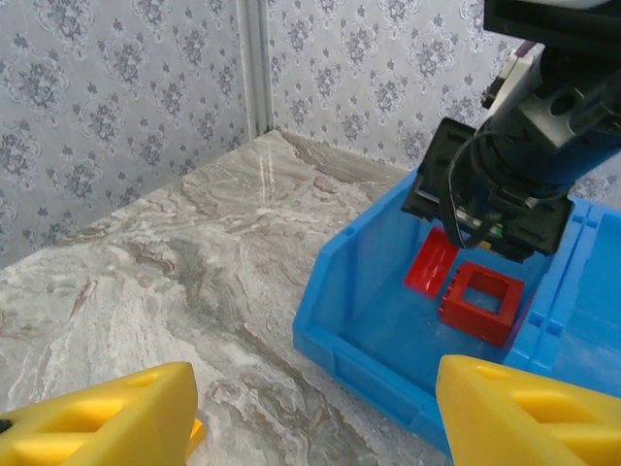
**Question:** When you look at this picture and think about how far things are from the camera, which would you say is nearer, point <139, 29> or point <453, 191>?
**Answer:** Point <453, 191>

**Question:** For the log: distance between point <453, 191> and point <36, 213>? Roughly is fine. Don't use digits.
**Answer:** Fifty-one centimetres

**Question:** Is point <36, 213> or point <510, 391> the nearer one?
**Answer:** Point <510, 391>

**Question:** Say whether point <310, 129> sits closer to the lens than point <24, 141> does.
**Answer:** No

